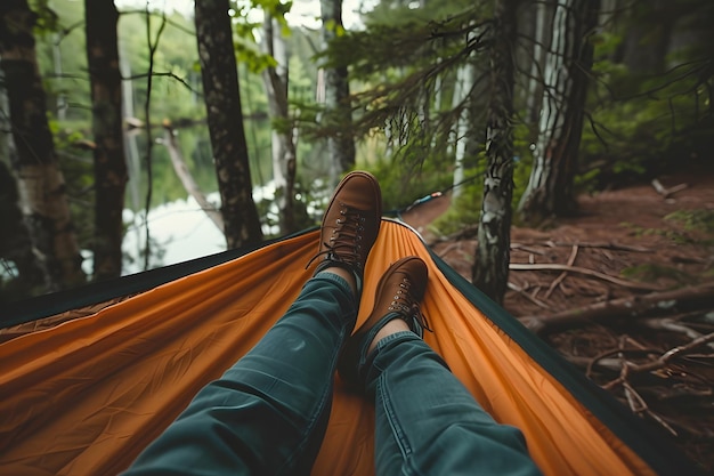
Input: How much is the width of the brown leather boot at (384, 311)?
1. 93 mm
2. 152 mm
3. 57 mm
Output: 1
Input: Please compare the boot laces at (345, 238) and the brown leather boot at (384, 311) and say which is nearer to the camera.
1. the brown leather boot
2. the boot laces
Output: 1
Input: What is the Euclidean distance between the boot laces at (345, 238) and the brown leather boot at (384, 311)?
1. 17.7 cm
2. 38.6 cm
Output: 1
